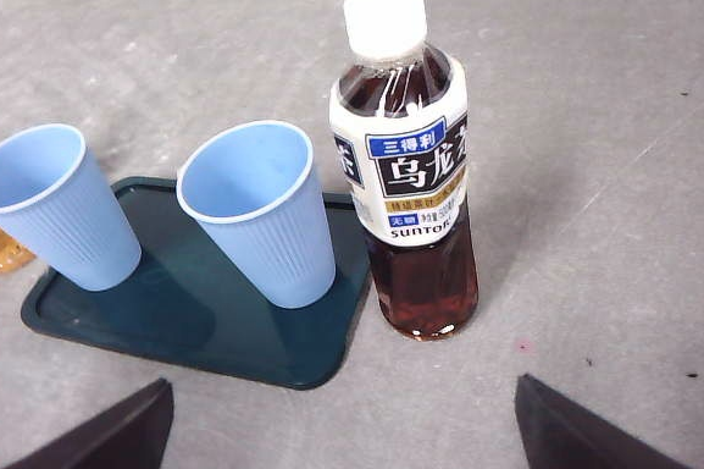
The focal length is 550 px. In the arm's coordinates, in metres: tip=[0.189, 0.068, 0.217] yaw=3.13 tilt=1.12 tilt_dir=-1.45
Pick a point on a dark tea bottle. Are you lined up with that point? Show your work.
Dark tea bottle: at (406, 167)
Where the gripper would land if lowered straight down: below the image
Offset right in the image ≈ 0.016 m
Offset up in the image ≈ 0.126 m
Image right, in the arm's axes = (cos(yaw), sin(yaw)) = (cos(3.13), sin(3.13)) = (-1.000, 0.012)
Image up, in the arm's axes = (-sin(yaw), cos(yaw)) = (-0.012, -1.000)
Move = offset right × image right + offset up × image up = 0.016 × (-1.000, 0.012) + 0.126 × (-0.012, -1.000) = (-0.018, -0.126) m
Goal = tip + move = (0.189, 0.068) + (-0.018, -0.126) = (0.171, -0.058) m
Distance to move = √((-0.018)² + (-0.126)²) = 0.127 m
Lined up (within 0.02 m)? 0.127 ≥ 0.02, so no
